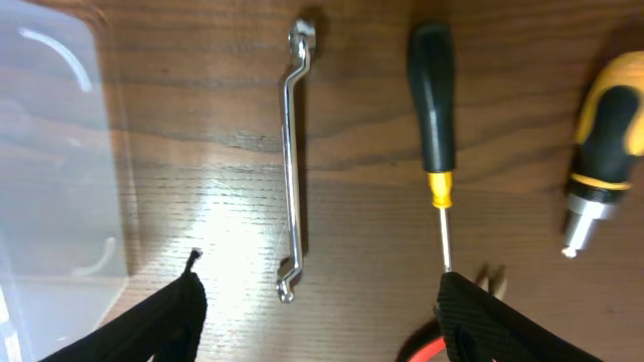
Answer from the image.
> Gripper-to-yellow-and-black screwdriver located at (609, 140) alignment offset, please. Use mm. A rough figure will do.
146 mm right; 22 mm up.
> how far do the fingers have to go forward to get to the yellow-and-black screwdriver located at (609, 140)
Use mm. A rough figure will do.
86 mm.
